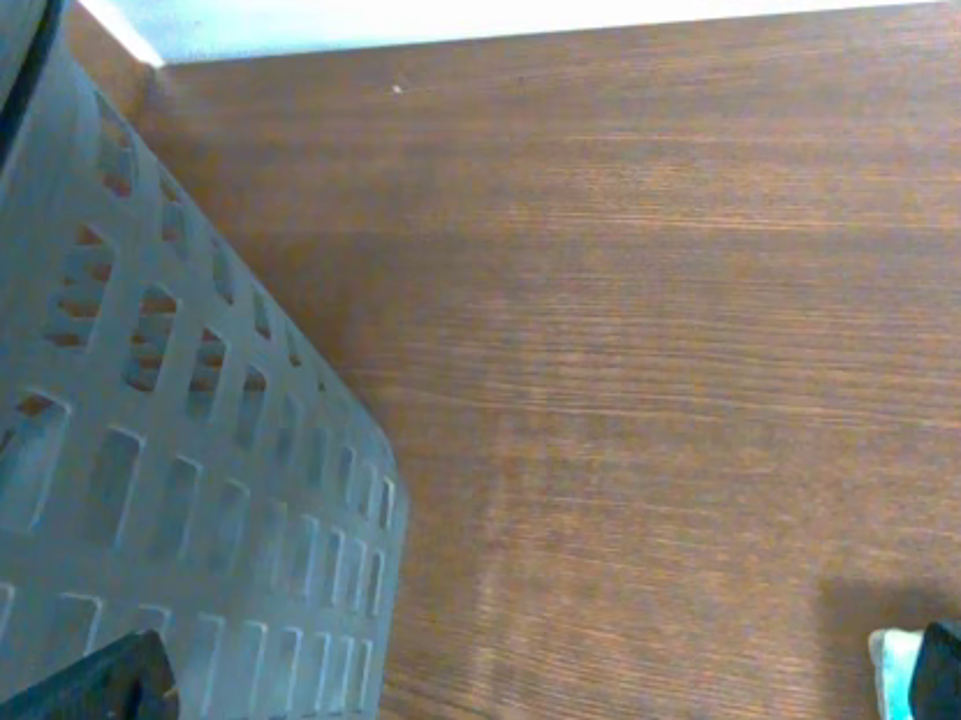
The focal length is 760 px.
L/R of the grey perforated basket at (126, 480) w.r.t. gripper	left
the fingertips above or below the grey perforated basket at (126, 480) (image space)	below
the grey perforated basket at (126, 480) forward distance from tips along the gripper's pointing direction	0.069 m
